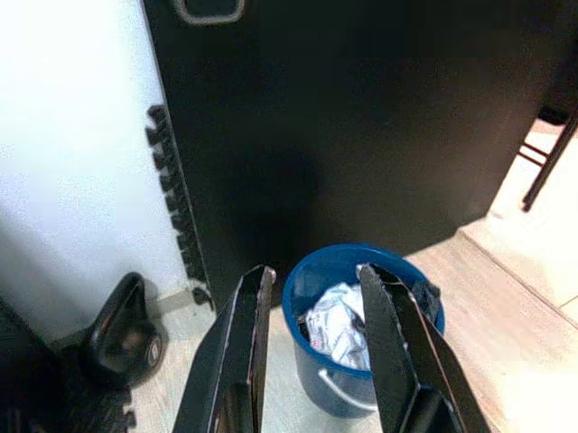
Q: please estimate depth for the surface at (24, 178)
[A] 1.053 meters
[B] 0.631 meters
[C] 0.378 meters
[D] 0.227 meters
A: B
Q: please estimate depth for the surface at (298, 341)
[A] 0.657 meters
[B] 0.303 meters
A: A
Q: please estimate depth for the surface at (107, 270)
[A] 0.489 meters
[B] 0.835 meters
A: B
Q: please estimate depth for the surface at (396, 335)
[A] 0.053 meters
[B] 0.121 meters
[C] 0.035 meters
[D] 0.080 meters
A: D
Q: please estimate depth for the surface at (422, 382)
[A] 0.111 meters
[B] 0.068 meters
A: B
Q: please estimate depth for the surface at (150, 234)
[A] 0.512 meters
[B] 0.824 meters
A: B
